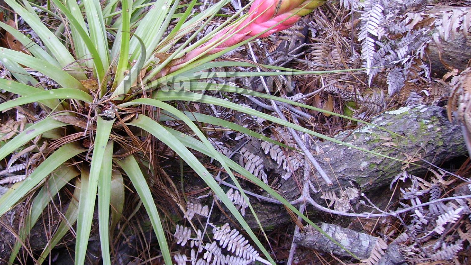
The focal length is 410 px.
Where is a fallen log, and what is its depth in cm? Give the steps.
Pixel: (370, 163)
Endpoints: (253, 201), (457, 126)
Span in the image = √((457 - 253)² + (201 - 126)²) = 217 px
Physical span ≈ 40.0 cm
Distance from the camera = focal length × physical span / span in the image = 410 × 40.0 / 217 = 75.6 cm
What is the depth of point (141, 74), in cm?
66.0
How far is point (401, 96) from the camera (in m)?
0.832
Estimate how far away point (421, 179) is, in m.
0.739
